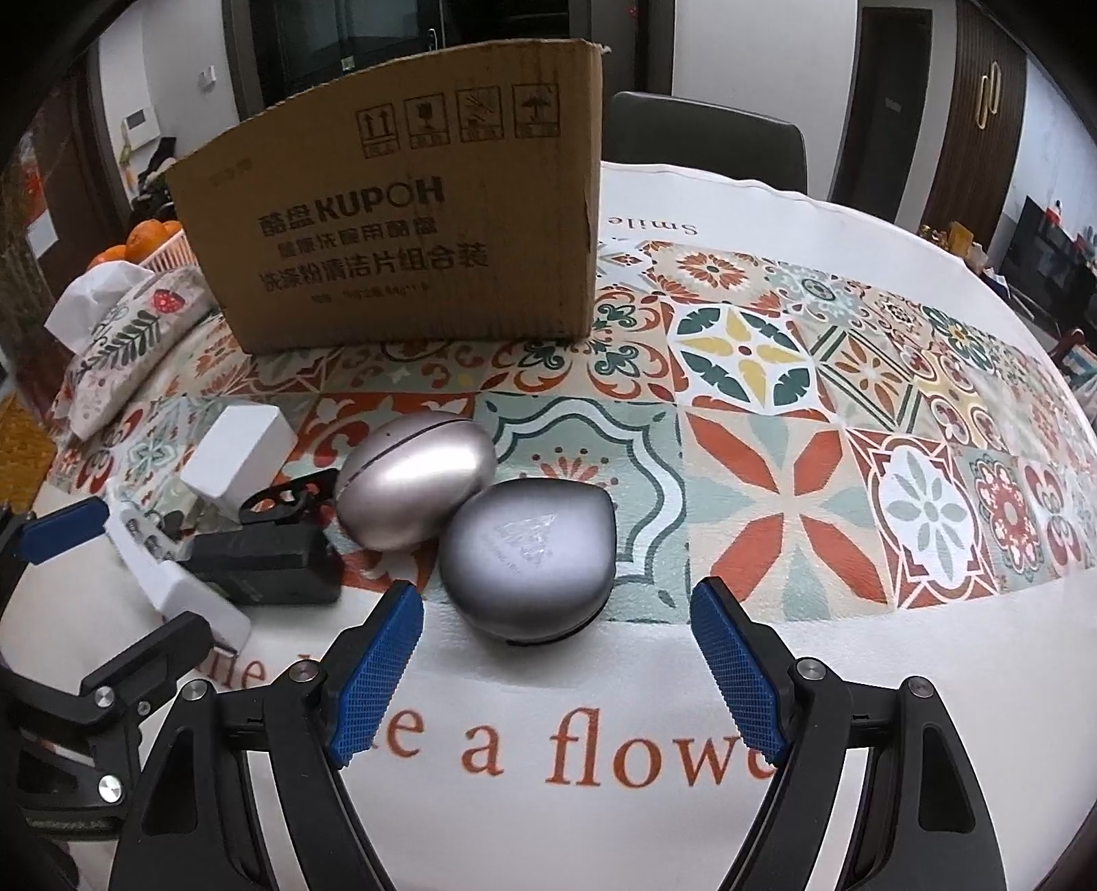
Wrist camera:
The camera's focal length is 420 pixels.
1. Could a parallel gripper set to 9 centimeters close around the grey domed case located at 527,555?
Yes.
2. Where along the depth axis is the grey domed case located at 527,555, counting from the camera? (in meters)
About 0.116 meters.
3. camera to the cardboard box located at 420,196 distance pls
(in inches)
About 5.7 inches.
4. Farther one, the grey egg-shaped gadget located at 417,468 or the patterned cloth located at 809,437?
The patterned cloth.
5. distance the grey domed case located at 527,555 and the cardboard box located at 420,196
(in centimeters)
About 15.1 centimeters.
